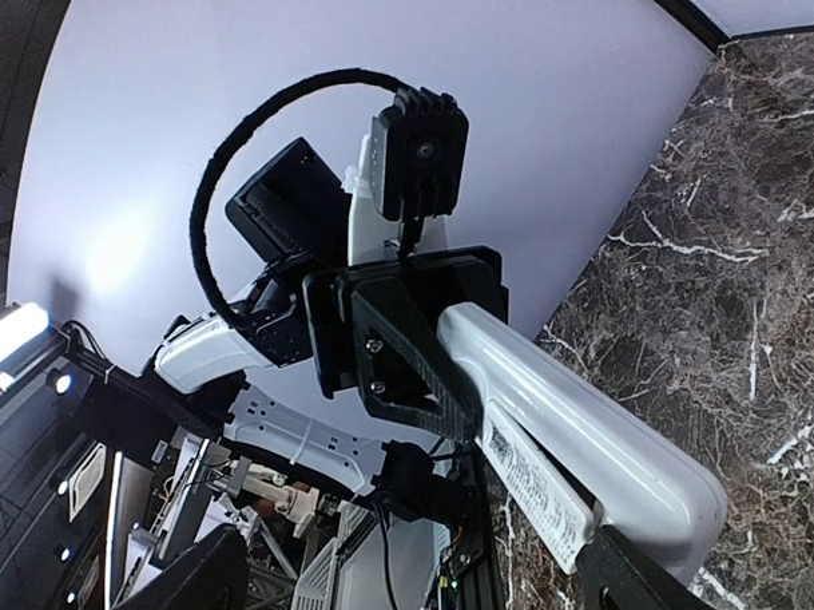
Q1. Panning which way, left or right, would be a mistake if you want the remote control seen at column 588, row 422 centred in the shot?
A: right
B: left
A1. B

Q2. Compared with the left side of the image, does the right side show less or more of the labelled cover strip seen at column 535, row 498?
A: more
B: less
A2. A

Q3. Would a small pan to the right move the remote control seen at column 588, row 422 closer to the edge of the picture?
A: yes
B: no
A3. B

